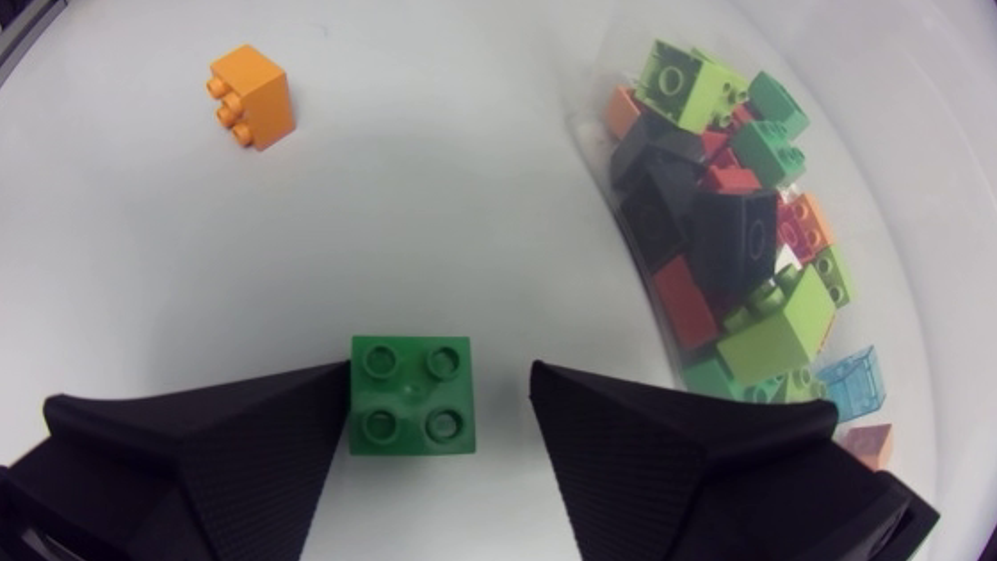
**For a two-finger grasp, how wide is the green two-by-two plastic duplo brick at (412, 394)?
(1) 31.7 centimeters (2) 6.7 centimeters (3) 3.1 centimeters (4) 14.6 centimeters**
(3) 3.1 centimeters

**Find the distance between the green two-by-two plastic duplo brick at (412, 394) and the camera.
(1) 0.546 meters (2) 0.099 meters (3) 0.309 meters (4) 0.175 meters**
(2) 0.099 meters

